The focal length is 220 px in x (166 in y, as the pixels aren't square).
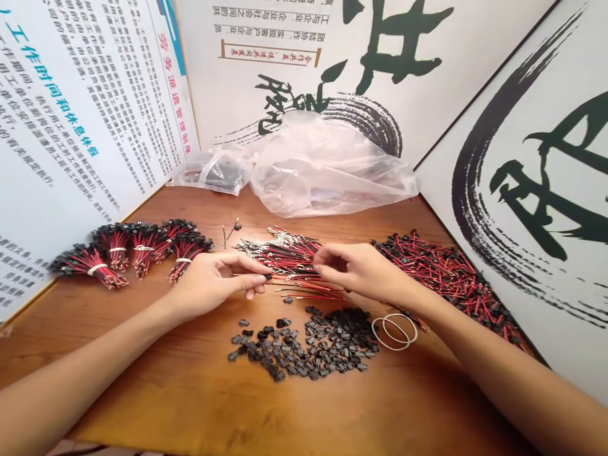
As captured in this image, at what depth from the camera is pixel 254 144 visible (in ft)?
1.930

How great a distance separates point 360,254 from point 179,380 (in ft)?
0.858

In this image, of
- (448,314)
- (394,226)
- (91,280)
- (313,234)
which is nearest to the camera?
(448,314)

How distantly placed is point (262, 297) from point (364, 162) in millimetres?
432

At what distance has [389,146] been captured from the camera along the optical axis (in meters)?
0.612

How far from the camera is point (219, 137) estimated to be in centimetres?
57.4

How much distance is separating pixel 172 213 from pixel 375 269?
1.228 ft

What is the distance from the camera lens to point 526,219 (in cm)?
38.6

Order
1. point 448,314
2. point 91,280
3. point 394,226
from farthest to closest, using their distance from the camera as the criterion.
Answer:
point 394,226 > point 91,280 > point 448,314

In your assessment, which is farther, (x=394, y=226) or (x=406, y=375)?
(x=394, y=226)

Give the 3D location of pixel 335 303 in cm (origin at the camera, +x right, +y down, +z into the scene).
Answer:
(4.2, 14.1, 32.0)

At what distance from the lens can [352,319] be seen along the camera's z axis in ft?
0.999

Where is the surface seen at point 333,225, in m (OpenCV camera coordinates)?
(0.055, -0.005, 0.459)

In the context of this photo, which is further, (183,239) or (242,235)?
(242,235)

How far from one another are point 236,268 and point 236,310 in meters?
0.083

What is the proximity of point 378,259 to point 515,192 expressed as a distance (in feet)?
1.030

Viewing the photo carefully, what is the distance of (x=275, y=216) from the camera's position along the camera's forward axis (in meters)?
0.444

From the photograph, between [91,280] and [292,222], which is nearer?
[91,280]

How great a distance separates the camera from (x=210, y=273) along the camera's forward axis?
0.711ft

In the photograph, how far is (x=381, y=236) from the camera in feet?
1.507

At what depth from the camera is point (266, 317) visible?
0.281 meters

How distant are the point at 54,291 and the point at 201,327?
0.214 meters

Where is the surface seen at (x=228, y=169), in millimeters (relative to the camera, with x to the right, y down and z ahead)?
(-176, -181, 493)
